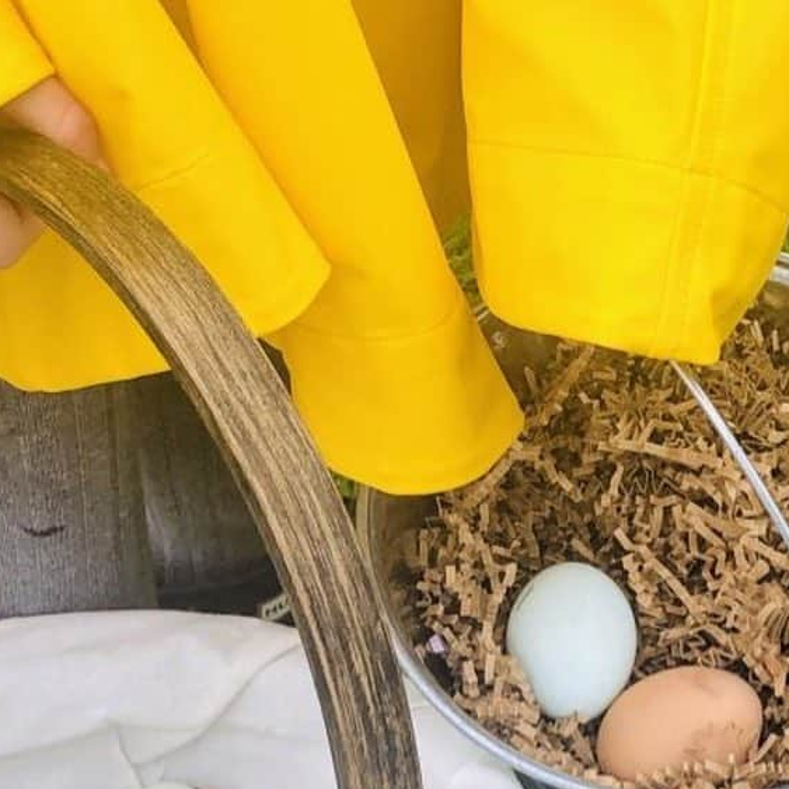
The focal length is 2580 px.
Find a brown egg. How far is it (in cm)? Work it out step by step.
Pixel: (678, 723)
Edges: (599, 743), (760, 702)
Span in pixels = sqrt((760 - 599)^2 + (743 - 702)^2) = 166 px
Physical span ≈ 6.2 cm
Distance from the camera = focal length * physical span / span in pixels = 2580 * 6.2 / 166 = 96.4 cm
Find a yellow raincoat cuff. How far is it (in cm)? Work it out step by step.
Pixel: (632, 254)
Edges: (474, 220), (767, 275)
Span in pixels = sqrt((767 - 474)^2 + (275 - 220)^2) = 298 px
Physical span ≈ 9.0 cm
Distance from the camera = focal length * physical span / span in pixels = 2580 * 9.0 / 298 = 77.9 cm
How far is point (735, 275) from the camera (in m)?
0.78
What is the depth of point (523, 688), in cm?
96.5
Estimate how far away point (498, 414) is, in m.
0.86
